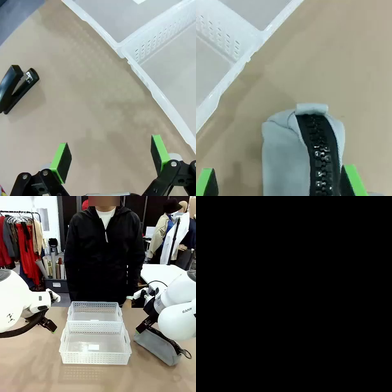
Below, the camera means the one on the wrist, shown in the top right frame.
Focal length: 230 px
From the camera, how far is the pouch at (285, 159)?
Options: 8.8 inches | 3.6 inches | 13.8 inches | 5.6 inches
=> 8.8 inches
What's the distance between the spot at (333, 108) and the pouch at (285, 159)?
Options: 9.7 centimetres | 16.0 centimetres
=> 9.7 centimetres
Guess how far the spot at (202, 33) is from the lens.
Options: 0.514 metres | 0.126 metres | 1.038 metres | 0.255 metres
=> 0.255 metres
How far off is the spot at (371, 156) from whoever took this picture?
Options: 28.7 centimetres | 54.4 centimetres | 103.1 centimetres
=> 28.7 centimetres
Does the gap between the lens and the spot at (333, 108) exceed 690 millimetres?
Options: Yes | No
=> No
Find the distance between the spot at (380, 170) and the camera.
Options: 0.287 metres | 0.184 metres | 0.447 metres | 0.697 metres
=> 0.287 metres
